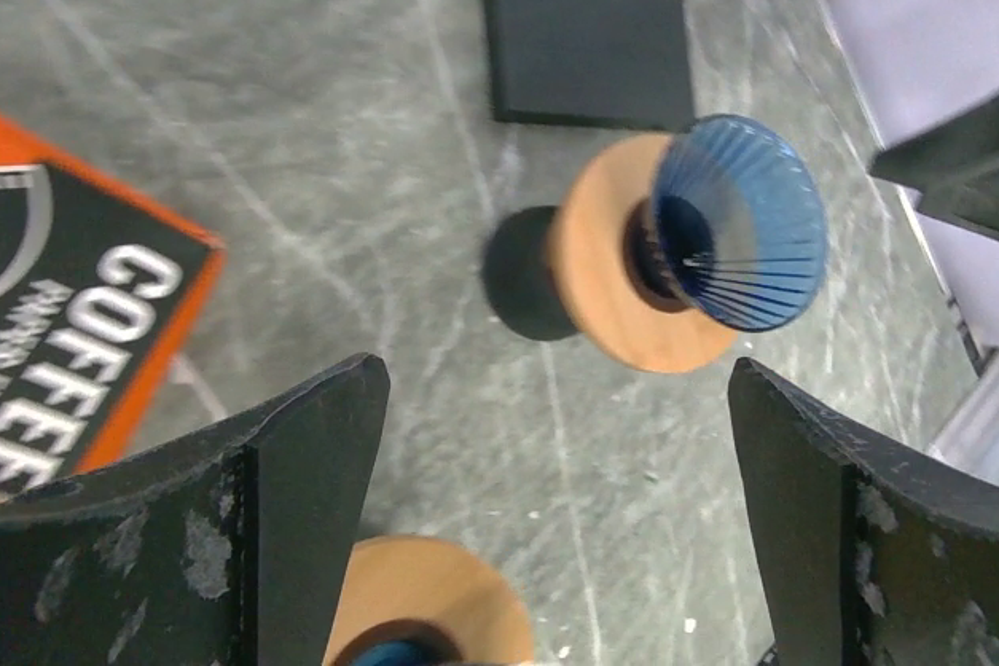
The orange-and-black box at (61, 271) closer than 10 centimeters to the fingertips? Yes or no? No.
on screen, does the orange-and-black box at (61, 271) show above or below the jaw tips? Above.
